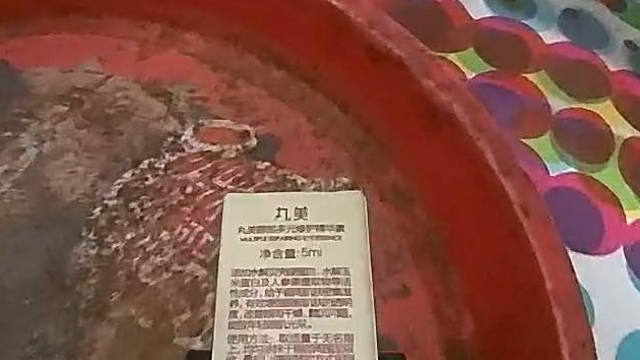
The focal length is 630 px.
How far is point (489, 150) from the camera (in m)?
0.154
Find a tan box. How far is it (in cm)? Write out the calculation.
Pixel: (293, 349)
Edges: (212, 347), (376, 347)
Size in the image = 376 - 212 = 164 px
Physical size ~ 2.8 cm
Depth = focal length * physical size / size in the image = 630 * 2.8 / 164 = 10.8 cm
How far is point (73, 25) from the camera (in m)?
0.226
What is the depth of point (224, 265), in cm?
11.6
